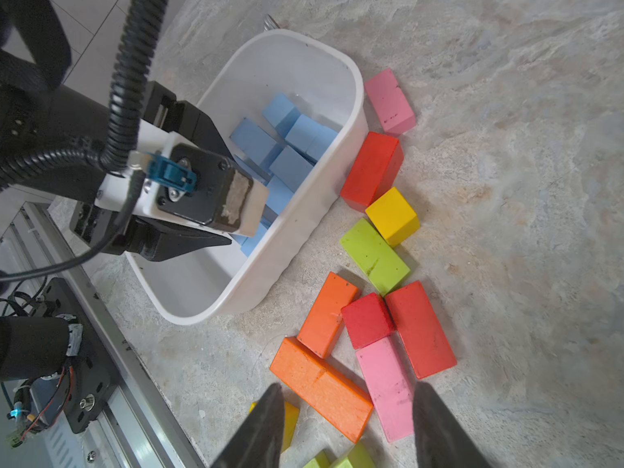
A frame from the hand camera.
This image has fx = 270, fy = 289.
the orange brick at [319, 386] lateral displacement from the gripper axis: left 2.4 cm
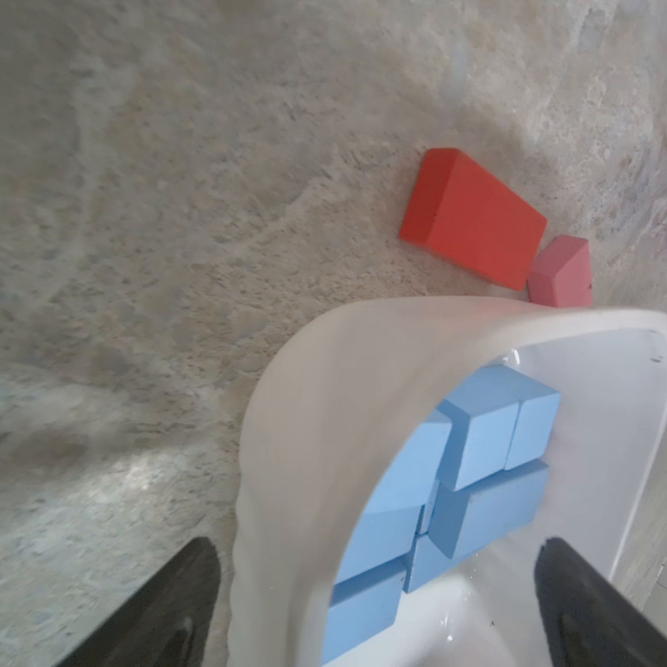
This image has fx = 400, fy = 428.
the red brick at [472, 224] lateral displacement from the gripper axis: right 3.1 cm
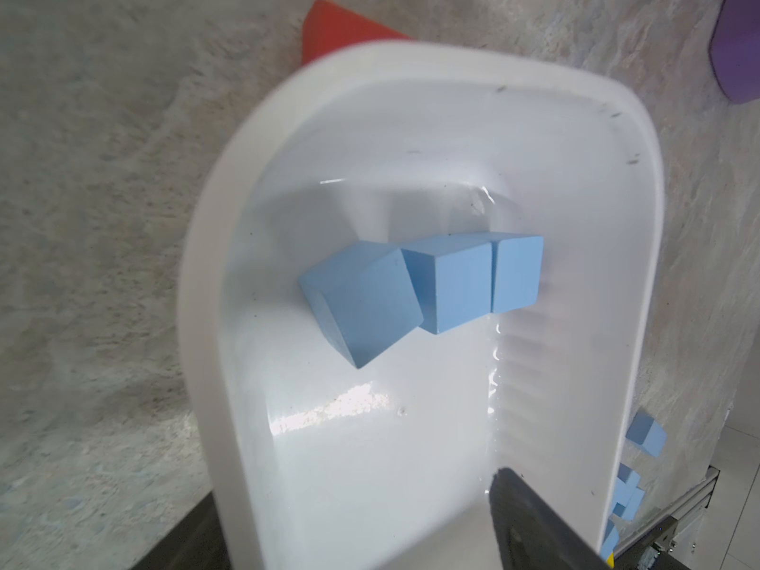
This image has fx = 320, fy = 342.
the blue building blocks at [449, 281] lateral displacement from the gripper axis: right 2.6 cm
